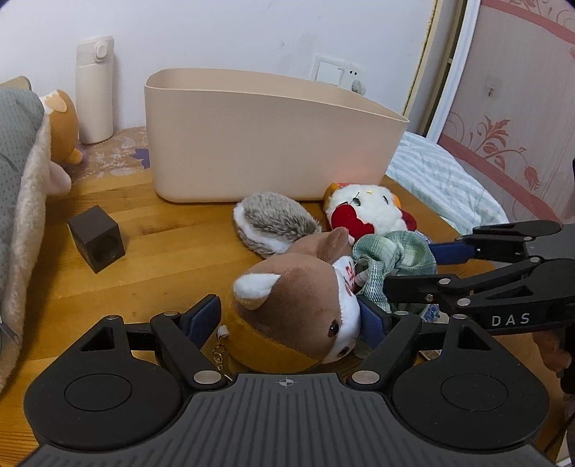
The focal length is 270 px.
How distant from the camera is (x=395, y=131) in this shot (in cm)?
26.6

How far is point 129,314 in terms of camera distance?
0.154 m

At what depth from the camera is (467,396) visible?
4.5 cm

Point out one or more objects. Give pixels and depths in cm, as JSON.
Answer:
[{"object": "cream flask", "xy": [93, 89], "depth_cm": 28.2}, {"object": "dark cube", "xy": [96, 240], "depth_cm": 16.0}, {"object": "brown squirrel plush", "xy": [298, 308], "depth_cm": 11.0}, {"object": "scrunchie", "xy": [395, 259], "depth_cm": 16.7}]

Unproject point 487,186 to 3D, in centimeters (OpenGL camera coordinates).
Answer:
(56.8, 14.1, -60.0)

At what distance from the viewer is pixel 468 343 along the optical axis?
75 mm

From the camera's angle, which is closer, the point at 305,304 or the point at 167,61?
the point at 305,304

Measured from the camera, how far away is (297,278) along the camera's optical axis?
0.112 metres

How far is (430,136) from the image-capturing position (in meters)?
0.716

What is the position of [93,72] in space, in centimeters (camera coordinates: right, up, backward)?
(-28.7, 24.3, -26.2)

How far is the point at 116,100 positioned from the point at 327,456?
0.532 meters

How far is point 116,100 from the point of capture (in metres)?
0.362

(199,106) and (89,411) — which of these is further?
(199,106)

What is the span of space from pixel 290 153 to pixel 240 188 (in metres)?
0.060

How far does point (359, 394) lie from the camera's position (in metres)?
0.054

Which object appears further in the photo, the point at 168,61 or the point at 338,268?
the point at 168,61

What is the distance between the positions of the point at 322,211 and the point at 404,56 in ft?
2.183

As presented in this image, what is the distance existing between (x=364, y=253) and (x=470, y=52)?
32.11 inches
